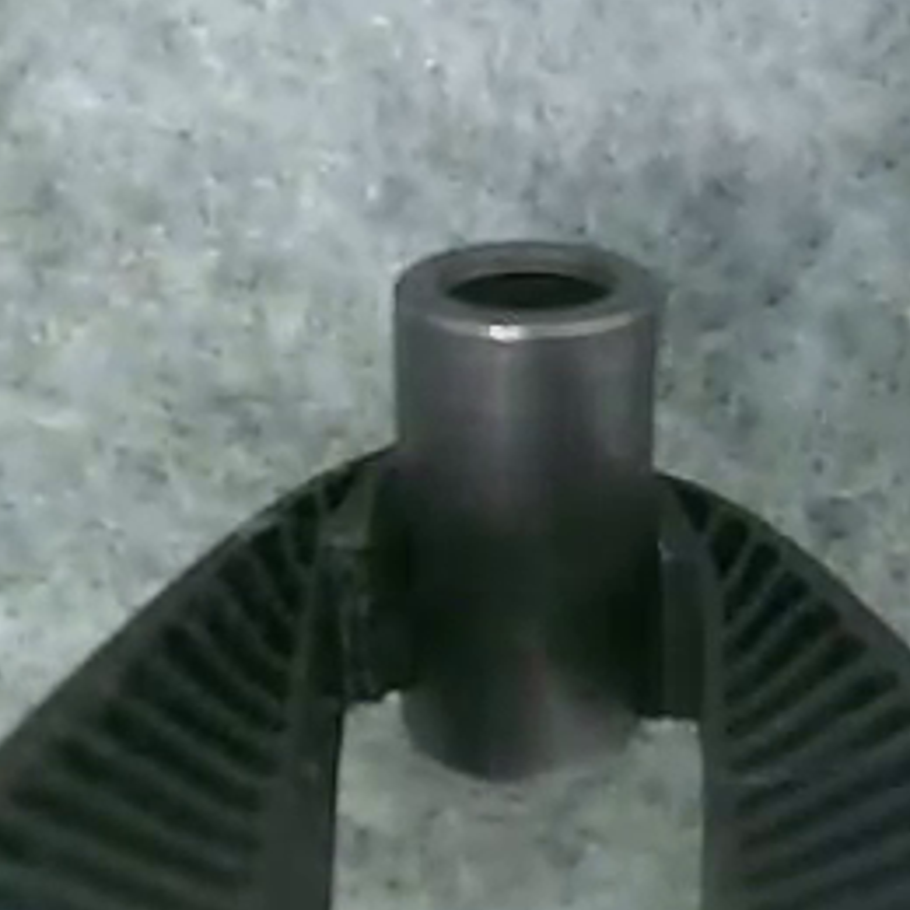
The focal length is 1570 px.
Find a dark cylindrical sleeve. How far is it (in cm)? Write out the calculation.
Location: (523, 400)
Opposite edges: (523, 246), (523, 775)
Size in the image = 775 - 246 = 529 px
Physical size ~ 3.9 cm
Distance from the camera = focal length * physical size / size in the image = 1570 * 3.9 / 529 = 11.6 cm
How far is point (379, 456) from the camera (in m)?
0.128
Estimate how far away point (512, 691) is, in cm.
11.3
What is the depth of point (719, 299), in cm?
14.0
